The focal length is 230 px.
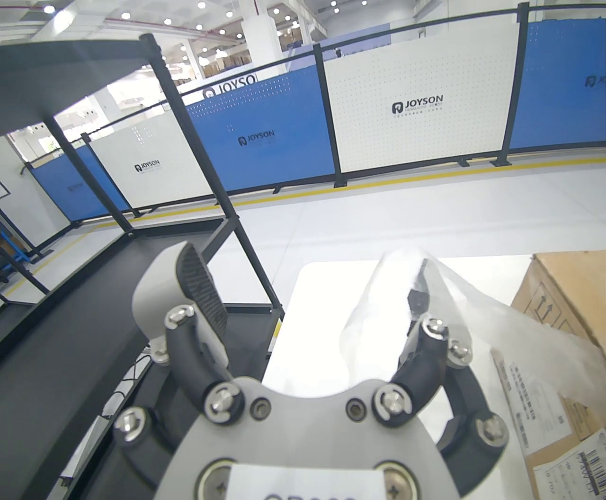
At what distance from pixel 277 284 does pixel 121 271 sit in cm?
99.4

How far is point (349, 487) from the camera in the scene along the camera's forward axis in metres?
0.04

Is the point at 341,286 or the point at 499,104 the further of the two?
the point at 499,104

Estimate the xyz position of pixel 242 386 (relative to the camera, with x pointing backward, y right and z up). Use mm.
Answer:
(-63, -19, -39)

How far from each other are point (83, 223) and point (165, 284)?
14.325 ft

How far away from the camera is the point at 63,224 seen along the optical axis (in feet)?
9.61

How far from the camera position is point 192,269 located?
0.310 feet

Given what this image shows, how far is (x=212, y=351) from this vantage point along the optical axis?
83mm

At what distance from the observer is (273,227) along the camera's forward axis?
2035 millimetres

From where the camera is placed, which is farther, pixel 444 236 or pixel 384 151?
pixel 384 151

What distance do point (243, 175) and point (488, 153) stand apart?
8.008 feet

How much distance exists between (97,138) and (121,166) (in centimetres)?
36.0

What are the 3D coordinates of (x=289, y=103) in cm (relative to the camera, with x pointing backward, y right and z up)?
(-202.0, -17.3, 133.6)

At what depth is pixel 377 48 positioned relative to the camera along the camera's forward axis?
166.3 cm

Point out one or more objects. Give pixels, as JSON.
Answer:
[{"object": "box", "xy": [559, 293]}]

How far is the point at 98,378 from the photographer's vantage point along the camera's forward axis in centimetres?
25.1

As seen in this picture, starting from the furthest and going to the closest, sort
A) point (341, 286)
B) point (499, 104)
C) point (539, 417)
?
1. point (499, 104)
2. point (341, 286)
3. point (539, 417)

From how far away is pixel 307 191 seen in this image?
2531mm
